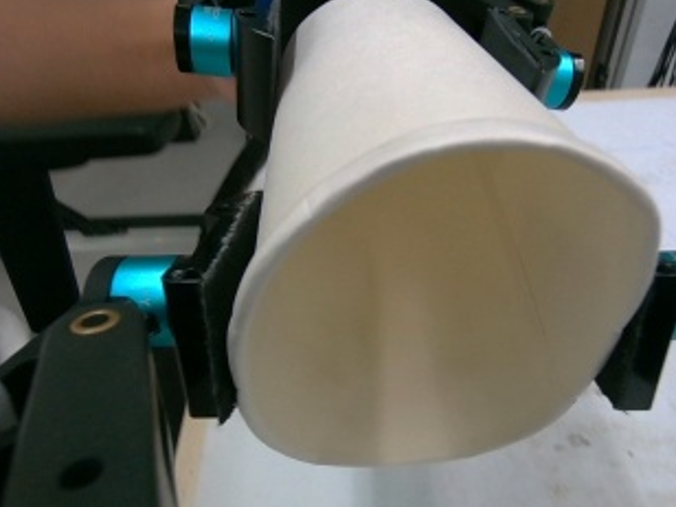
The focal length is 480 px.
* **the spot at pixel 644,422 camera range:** 20.3 centimeters
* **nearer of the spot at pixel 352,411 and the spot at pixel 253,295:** the spot at pixel 253,295
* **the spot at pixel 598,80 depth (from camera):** 182.9 centimeters
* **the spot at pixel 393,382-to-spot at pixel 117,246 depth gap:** 146.0 centimeters
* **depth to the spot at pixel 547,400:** 8.9 centimeters
